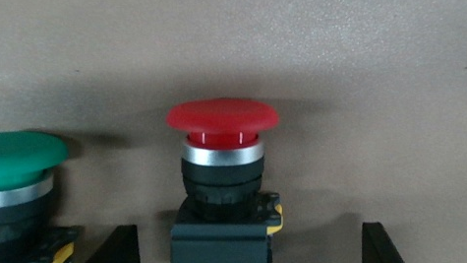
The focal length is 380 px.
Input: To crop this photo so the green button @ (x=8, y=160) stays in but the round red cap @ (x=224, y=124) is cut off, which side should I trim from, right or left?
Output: right
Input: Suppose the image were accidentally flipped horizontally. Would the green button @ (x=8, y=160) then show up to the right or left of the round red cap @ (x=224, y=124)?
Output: right
